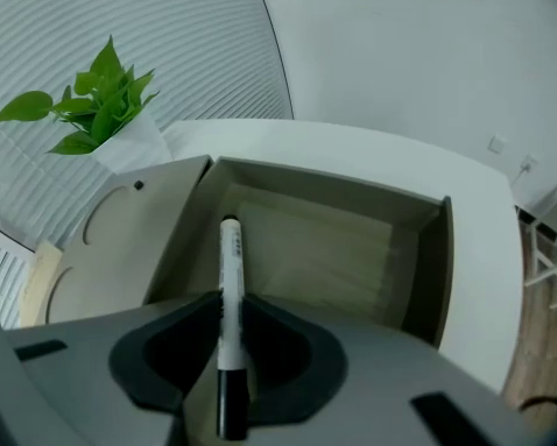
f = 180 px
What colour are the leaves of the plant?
Bright green
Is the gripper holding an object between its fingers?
Yes, the gripper is holding an object between its fingers.
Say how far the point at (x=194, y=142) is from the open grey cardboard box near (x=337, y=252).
The distance is about 27.7 cm.
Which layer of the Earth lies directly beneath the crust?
The mantle lies directly beneath the Earth's crust.
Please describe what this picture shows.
A gripper holds a white and black marker pen above an open grey box on a white table, with a potted plant standing nearby.
